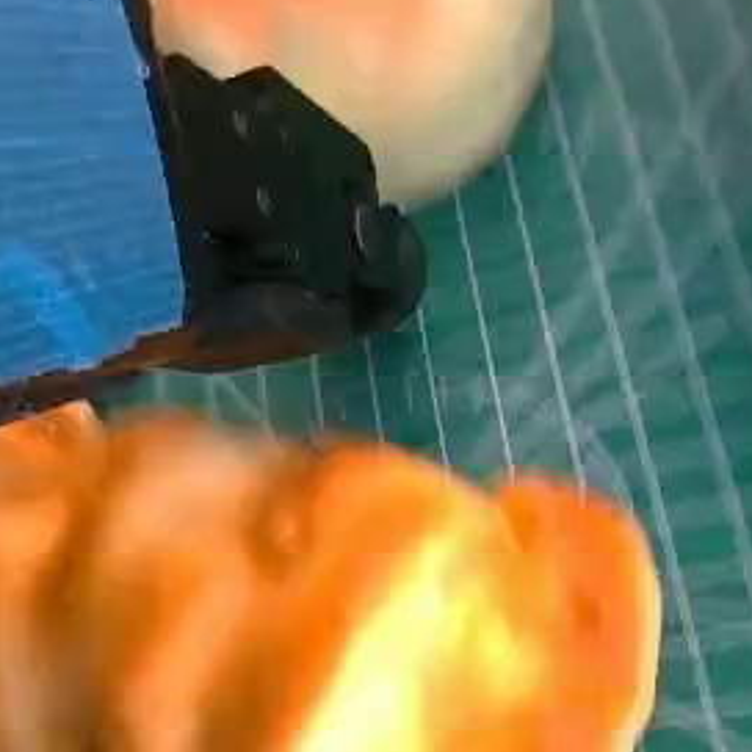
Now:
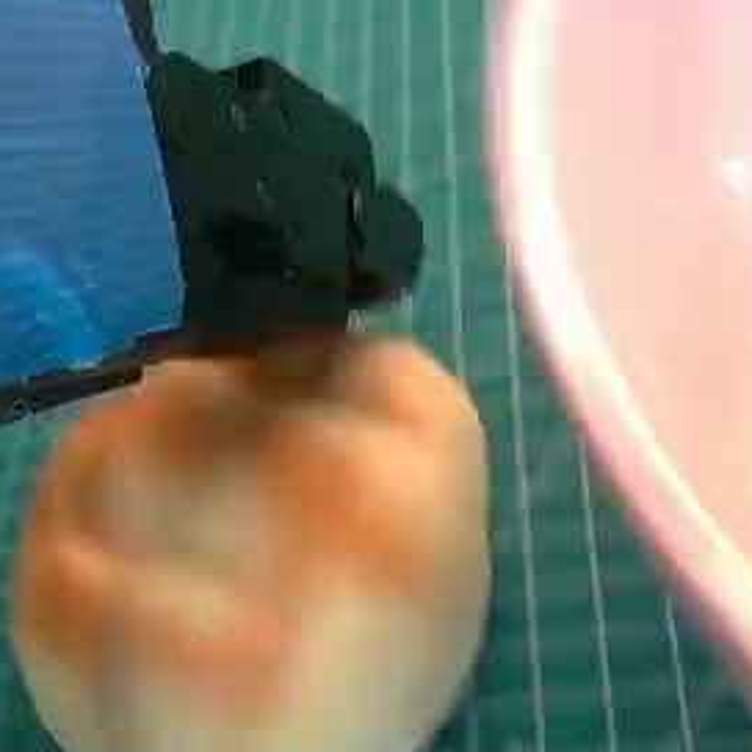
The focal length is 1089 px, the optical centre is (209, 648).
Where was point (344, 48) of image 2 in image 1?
out of view
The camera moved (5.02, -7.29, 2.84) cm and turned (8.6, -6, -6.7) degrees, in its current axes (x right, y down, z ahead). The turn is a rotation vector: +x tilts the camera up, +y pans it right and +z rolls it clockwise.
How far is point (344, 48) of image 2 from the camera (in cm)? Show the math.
Match in image 1: out of view, so can't triangulate
Depth ≈ 26.5 cm
